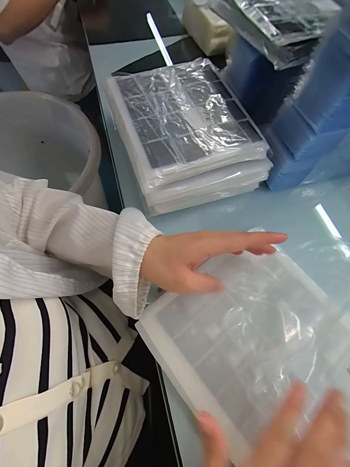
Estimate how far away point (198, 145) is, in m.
0.292
